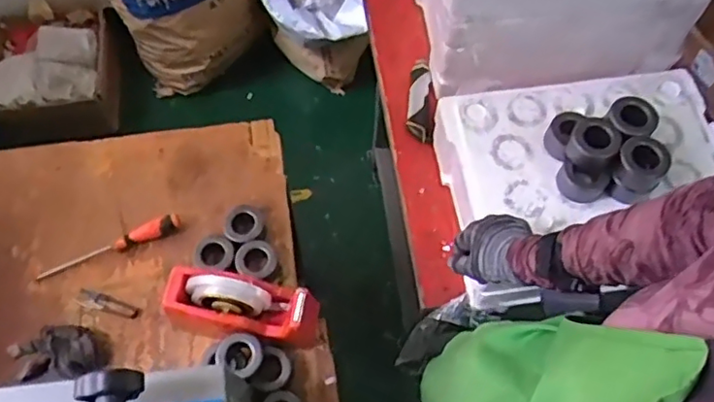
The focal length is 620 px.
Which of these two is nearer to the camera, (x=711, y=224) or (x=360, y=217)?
(x=711, y=224)

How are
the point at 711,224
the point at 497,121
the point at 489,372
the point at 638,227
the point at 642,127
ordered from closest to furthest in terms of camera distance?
the point at 711,224
the point at 638,227
the point at 489,372
the point at 642,127
the point at 497,121

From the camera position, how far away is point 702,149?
2.838 feet

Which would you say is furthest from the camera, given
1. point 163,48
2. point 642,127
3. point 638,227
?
point 163,48

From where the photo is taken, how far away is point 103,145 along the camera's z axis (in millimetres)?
988

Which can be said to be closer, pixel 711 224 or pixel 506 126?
pixel 711 224

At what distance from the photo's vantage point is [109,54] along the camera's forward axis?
1.636m

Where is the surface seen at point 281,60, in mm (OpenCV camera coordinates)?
(-215, -401, 1774)

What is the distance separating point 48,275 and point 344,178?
0.904 metres

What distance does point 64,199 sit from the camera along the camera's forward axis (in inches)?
38.05

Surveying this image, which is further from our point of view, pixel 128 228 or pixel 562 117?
pixel 128 228

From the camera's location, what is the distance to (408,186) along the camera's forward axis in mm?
954

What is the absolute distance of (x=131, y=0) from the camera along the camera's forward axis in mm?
1504

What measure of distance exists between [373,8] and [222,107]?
33.10 inches

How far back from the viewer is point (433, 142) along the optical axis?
3.147 feet

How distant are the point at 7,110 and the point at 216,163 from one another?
35.10 inches

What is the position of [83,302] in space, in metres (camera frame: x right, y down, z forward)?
(-0.396, 0.147, 0.900)

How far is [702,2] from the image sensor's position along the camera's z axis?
0.873 metres

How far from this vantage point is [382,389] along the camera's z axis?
145.2 centimetres

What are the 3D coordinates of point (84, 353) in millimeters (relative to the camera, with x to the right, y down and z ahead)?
(-367, 206, 838)

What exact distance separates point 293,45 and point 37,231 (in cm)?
94.8

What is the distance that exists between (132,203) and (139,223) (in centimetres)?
3.4

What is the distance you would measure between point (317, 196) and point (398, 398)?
56.2 centimetres
